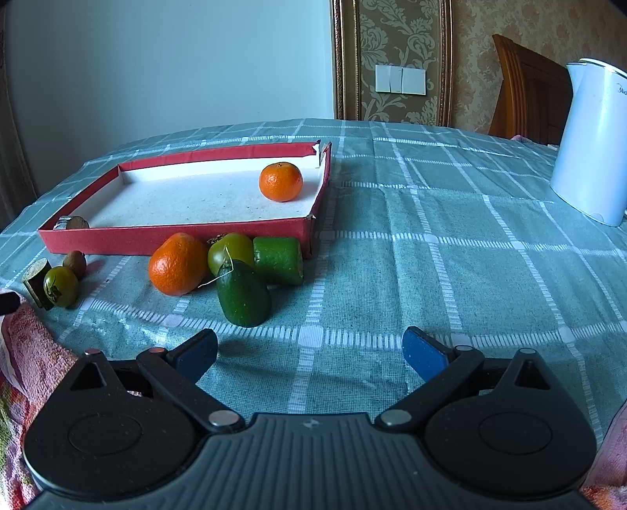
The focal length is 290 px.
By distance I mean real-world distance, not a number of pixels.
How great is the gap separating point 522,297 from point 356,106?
0.798 meters

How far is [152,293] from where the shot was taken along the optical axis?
19.7 cm

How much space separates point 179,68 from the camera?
712mm

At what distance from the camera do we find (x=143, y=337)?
162 millimetres

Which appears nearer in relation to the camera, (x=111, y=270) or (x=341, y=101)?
(x=111, y=270)

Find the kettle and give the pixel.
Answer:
[592,149]

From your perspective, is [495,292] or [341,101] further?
[341,101]

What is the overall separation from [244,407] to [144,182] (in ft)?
1.228

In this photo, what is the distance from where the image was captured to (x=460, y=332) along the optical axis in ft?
0.516

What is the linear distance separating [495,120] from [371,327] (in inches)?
44.56

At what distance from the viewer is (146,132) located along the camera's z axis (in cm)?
81.5

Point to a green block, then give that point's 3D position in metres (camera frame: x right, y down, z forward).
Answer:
(279, 259), at (-0.019, -0.001, 0.182)

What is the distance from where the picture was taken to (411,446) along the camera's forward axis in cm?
4.6

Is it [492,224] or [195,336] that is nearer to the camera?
[195,336]

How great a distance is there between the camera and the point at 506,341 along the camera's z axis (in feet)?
0.485

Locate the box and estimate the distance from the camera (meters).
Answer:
(140, 241), 0.219 meters

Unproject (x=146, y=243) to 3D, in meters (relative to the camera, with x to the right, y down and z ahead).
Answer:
(-0.138, -0.016, 0.220)

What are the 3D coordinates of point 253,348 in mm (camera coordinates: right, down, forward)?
(-32, 49, 157)

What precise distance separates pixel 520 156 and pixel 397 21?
22.46 inches

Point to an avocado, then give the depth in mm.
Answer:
[243, 292], 162 mm

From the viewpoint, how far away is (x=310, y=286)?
7.73 inches
